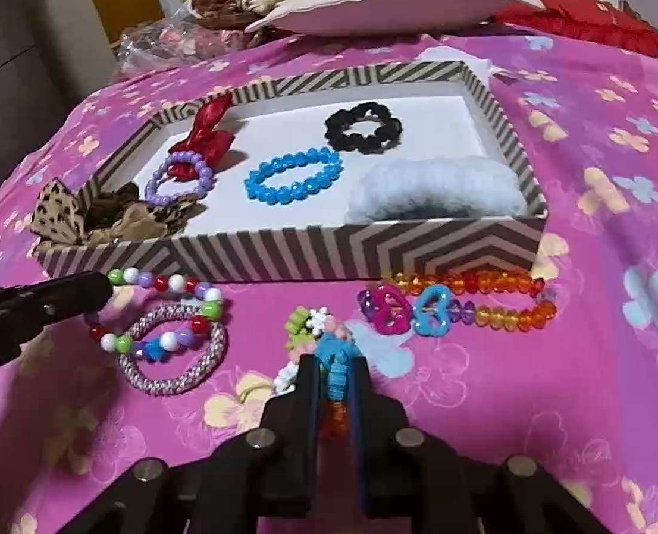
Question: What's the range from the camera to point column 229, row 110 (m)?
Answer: 0.347 m

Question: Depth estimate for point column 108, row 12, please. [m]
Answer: 1.008 m

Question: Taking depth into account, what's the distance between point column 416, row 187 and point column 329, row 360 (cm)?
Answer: 7.9 cm

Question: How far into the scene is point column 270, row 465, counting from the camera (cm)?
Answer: 7.3 cm

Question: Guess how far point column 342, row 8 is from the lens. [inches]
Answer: 16.6 in

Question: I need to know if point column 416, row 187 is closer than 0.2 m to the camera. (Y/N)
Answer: Y

